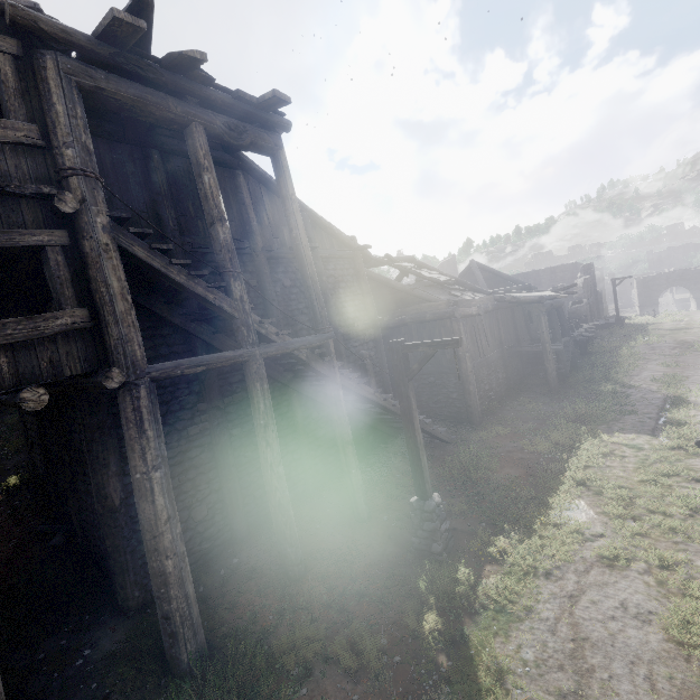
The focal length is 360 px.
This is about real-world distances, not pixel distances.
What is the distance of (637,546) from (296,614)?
6.74 m

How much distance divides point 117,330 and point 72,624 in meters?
6.11

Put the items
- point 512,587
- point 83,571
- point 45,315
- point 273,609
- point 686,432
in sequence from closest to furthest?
point 45,315, point 512,587, point 273,609, point 83,571, point 686,432

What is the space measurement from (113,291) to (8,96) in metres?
3.06

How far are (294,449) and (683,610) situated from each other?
8775mm

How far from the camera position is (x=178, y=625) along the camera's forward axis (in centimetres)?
581

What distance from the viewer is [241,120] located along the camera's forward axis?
28.8ft

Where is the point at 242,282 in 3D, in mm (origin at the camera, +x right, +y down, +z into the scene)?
(-2286, -1433, 7617)

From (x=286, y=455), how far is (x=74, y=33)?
32.4 ft

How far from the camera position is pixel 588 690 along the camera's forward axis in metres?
4.64

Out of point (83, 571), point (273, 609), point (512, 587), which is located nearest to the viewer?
point (512, 587)

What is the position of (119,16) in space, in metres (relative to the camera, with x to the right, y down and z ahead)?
(-3.47, -5.02, 5.37)

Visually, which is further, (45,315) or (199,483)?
(199,483)

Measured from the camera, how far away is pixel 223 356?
707cm

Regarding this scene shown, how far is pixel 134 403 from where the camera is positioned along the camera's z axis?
5799 mm

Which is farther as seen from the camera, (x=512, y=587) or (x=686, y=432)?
(x=686, y=432)

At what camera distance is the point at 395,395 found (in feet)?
59.0

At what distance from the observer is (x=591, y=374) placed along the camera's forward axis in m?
19.7

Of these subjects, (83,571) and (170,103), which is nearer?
(170,103)

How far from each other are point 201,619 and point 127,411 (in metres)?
3.82

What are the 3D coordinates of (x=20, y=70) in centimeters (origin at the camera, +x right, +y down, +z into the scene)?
(-498, -424, 541)

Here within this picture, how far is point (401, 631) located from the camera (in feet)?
20.1

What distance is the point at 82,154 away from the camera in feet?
18.6
